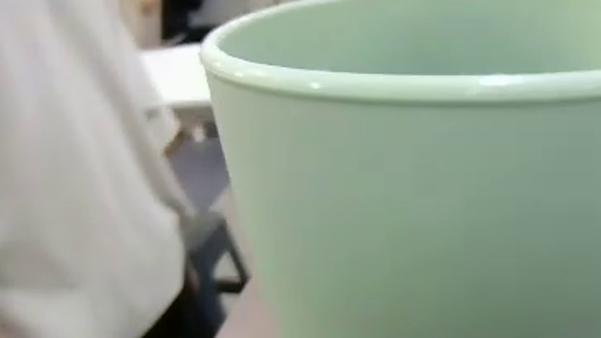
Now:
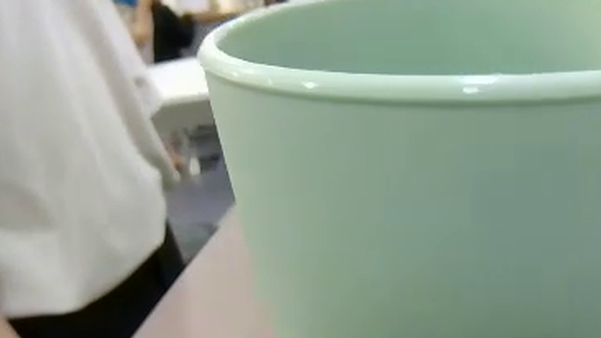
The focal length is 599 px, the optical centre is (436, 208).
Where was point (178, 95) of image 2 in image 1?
[185, 99]
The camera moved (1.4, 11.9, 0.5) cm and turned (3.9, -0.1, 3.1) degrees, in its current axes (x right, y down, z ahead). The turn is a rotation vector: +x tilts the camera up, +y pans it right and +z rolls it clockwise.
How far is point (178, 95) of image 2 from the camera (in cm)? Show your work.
In image 1: (185, 99)
Lens distortion: too large to triangulate
Estimated depth ≈ 118.0 cm
